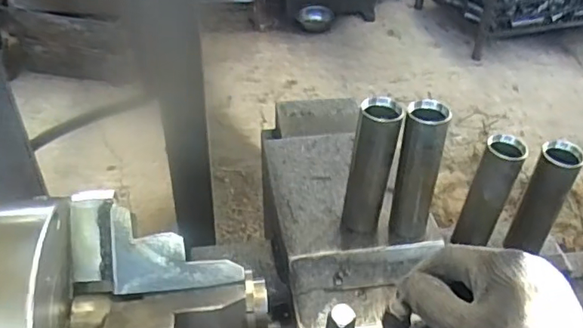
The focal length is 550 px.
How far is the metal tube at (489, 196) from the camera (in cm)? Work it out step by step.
Edges: (511, 135), (470, 245)
Physical span ~ 13.9 cm
Apparent span = sqrt((511 - 470)**2 + (245 - 135)**2) = 117 px
Distance = focal length * physical span / apparent span = 550 * 13.9 / 117 = 65.3 cm
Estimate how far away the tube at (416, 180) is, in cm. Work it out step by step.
Edges: (432, 99), (403, 243)
Physical span ~ 16.4 cm
Apparent span = sqrt((432 - 403)**2 + (243 - 99)**2) = 147 px
Distance = focal length * physical span / apparent span = 550 * 16.4 / 147 = 61.4 cm
